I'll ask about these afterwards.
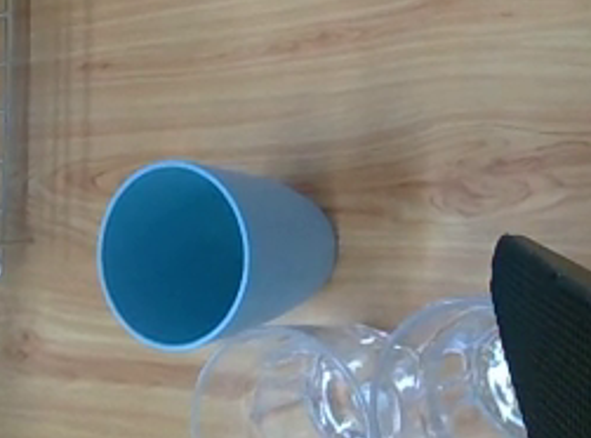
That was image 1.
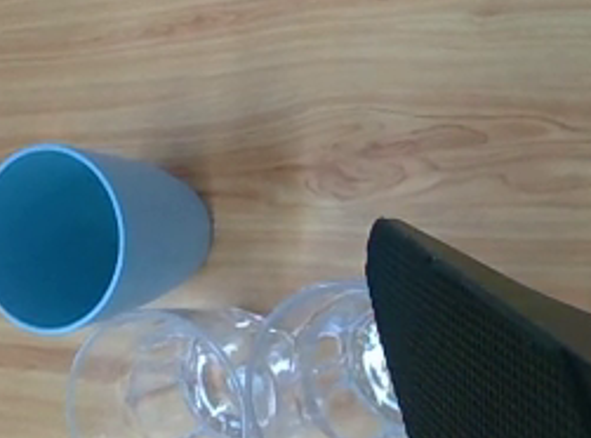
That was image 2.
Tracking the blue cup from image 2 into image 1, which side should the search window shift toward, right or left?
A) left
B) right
B)
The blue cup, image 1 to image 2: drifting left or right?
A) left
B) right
A)
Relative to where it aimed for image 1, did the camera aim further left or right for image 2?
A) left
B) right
B)
